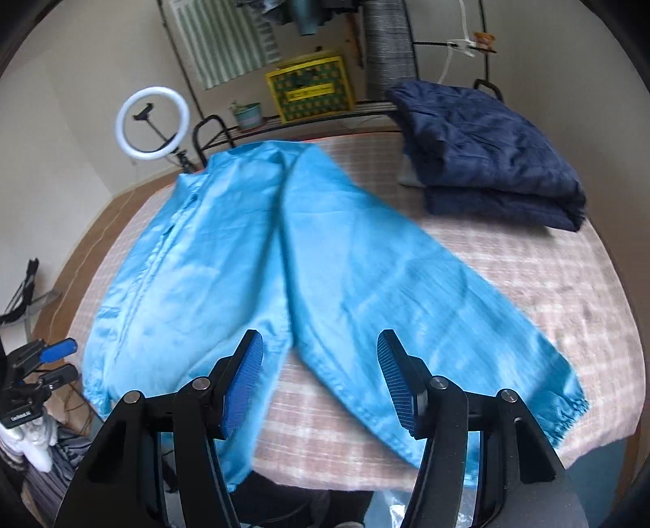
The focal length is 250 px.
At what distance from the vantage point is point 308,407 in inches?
7.85

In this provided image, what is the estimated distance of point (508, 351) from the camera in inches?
7.17

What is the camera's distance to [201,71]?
84.7 centimetres

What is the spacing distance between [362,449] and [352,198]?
317 mm

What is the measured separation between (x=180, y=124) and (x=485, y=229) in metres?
0.853

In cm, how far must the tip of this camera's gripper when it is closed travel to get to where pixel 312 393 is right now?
10.9

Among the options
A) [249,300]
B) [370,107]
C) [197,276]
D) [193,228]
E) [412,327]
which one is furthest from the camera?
[370,107]

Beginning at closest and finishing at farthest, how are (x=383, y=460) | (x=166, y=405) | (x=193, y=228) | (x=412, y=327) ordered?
(x=166, y=405), (x=383, y=460), (x=412, y=327), (x=193, y=228)

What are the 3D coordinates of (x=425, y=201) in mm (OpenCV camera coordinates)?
(136, -88, 295)

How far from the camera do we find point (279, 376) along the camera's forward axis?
22.5cm

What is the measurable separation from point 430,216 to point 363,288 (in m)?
0.147

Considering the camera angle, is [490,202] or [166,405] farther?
[490,202]

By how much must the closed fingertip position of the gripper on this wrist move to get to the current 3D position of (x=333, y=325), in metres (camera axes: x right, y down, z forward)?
(0.012, 0.018, 0.109)

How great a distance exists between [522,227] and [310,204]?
1.032ft

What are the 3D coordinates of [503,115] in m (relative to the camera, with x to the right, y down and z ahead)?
(0.322, -0.272, 0.287)

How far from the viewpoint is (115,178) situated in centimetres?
201.8

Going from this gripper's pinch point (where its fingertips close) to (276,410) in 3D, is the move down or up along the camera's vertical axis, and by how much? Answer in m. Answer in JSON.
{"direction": "down", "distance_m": 0.094}

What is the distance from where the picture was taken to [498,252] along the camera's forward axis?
0.254 meters

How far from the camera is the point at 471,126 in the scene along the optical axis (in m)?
0.271

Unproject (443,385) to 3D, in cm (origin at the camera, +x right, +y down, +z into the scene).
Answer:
(4.0, 3.8, 6.8)

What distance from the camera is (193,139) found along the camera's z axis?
3.536 ft

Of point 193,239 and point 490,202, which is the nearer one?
point 490,202

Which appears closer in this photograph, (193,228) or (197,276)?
(197,276)

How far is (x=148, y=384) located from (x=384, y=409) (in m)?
0.286

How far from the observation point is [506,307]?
21.0cm

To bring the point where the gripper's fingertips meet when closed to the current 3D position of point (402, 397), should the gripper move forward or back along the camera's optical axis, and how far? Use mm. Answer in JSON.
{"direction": "back", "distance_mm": 56}

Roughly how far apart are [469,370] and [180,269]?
418 mm
